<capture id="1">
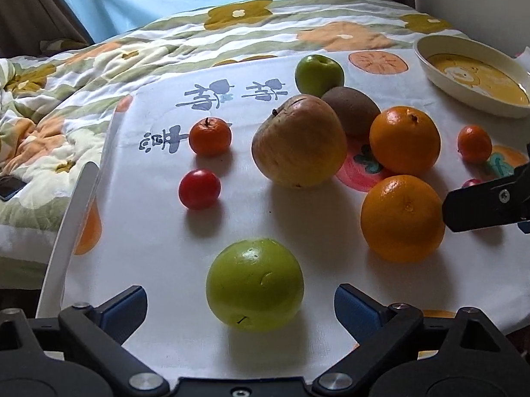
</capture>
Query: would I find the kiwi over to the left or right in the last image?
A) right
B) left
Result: A)
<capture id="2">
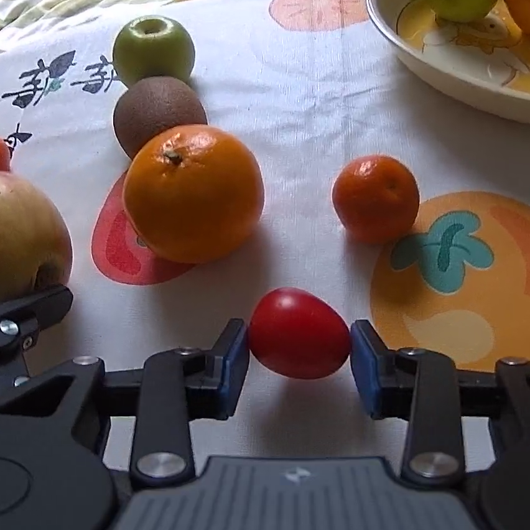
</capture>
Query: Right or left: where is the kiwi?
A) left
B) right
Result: A)
